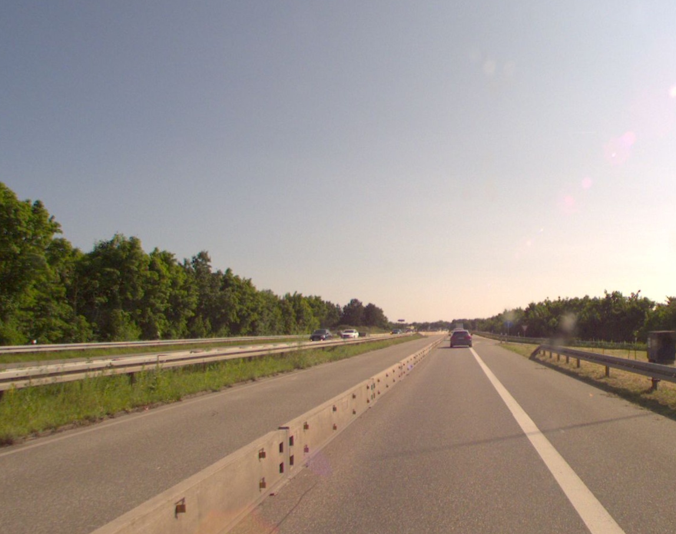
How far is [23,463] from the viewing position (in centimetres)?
751

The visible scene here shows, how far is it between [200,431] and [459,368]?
44.9 ft

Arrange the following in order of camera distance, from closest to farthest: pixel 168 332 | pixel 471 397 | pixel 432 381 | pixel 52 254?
pixel 471 397, pixel 432 381, pixel 52 254, pixel 168 332

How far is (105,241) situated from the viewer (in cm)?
5019

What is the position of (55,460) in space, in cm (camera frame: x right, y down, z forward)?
(-335, 238, 764)

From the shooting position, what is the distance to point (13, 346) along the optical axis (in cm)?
3597

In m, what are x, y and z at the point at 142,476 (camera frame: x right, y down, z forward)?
(-1.99, 2.21, 6.40)

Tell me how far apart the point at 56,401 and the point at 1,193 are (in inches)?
1164

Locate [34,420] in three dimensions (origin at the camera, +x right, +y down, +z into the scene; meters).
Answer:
(-4.53, 2.39, 9.73)

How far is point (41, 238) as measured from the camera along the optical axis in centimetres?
3655

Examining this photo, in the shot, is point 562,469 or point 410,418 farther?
point 410,418

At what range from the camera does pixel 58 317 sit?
148ft

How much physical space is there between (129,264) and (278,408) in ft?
132

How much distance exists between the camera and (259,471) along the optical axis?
5.10 metres

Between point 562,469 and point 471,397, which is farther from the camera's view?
point 471,397

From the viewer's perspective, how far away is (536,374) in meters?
17.5

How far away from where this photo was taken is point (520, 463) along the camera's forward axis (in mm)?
5993

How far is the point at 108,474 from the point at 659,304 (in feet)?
190

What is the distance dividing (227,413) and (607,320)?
5945 cm

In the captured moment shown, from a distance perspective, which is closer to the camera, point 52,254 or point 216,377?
point 216,377

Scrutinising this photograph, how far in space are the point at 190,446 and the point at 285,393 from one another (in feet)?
21.1

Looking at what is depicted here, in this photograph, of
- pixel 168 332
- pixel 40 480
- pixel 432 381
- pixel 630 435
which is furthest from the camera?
pixel 168 332

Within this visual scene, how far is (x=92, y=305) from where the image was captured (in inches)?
1986
